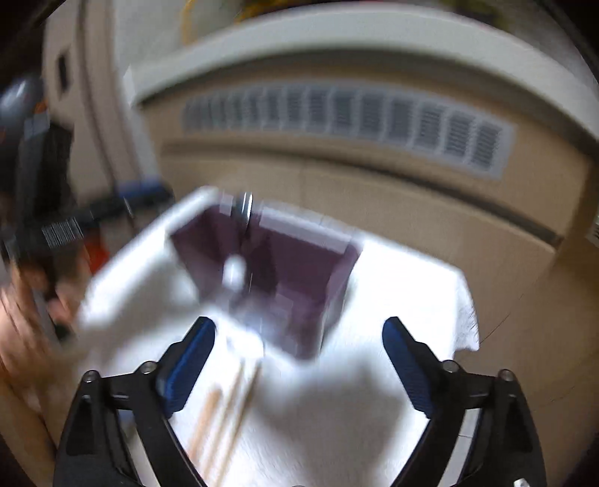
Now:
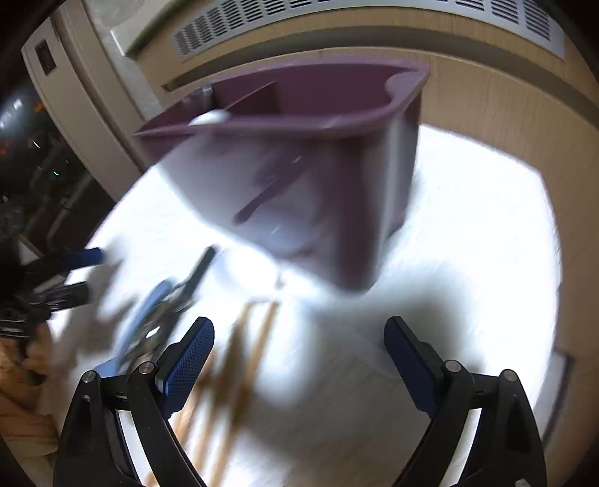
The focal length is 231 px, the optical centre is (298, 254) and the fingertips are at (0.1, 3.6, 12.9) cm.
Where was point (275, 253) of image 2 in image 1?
[260, 333]
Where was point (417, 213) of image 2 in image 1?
[350, 310]
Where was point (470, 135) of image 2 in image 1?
[406, 243]
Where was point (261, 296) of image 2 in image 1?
[249, 358]
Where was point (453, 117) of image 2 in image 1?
[394, 229]
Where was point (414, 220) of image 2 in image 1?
[348, 316]
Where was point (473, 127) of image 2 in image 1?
[409, 236]
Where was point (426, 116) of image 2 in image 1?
[374, 227]
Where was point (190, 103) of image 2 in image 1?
[208, 218]
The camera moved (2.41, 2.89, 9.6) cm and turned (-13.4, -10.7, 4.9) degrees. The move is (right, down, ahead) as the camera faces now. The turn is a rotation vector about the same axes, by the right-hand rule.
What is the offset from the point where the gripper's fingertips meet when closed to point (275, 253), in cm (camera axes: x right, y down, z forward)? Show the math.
Match in image 1: (260, 333)
Lens distortion: too large to triangulate
Estimated depth ≈ 13.7 cm
Right of the camera = (x - centre x) · depth / focal length = (275 - 298) · 13.7 / 231 = -1.4 cm
Down from the camera = (y - centre y) · depth / focal length = (253 - 254) · 13.7 / 231 = -0.1 cm
Offset = (right, down, depth) - fingertips = (-1.4, -0.1, 13.7) - (0.1, 3.6, 12.9) = (-1.5, -3.7, 0.8) cm
Is that point where the fingertips would close? no
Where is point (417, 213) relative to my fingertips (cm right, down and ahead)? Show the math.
Match in image 1: (350, 310)
Lens distortion: too large to triangulate
Estimated depth ≈ 14.1 cm
Right of the camera ≈ 8.2 cm
Down from the camera ≈ -2.8 cm
Offset = (right, down, depth) - fingertips = (8.2, -2.8, 14.1) - (0.1, 3.6, 12.9) = (8.1, -6.4, 1.2) cm
Is that point where the fingertips would close? no
